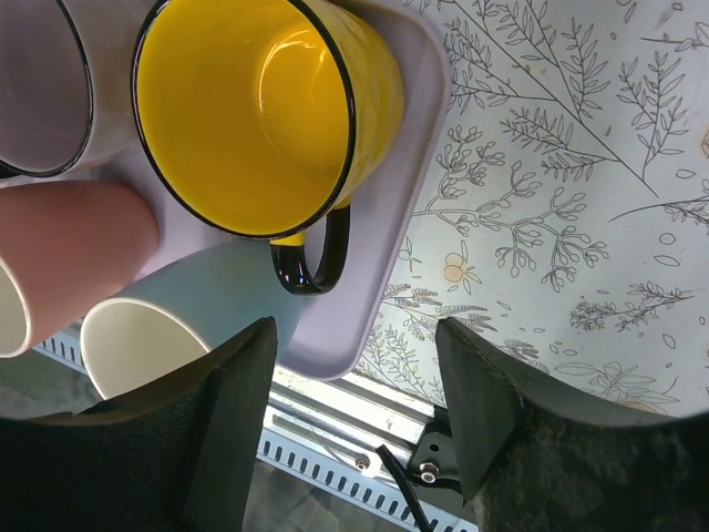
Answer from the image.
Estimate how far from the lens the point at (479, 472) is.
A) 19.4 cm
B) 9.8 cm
B)
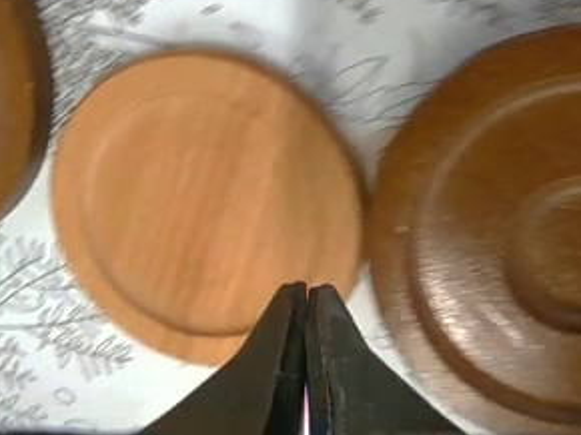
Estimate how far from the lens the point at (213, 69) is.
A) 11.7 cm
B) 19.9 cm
B)
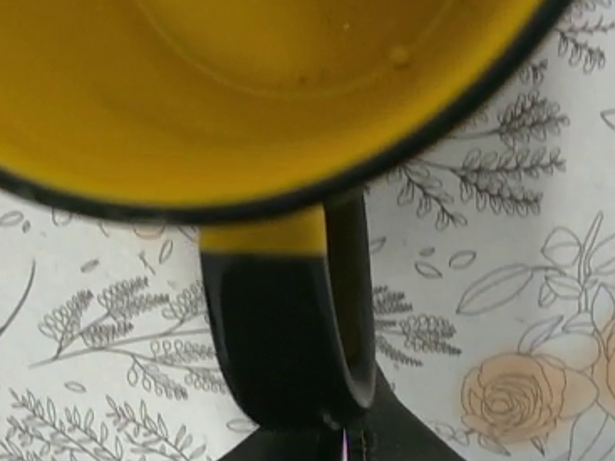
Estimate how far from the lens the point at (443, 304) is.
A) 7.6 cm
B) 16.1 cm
B)
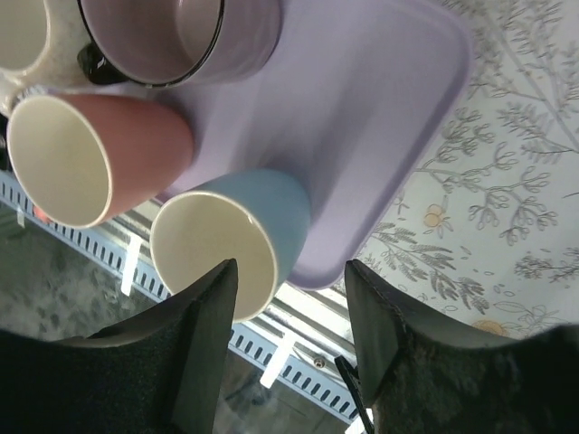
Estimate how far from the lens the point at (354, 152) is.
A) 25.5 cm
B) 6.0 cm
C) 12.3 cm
A)
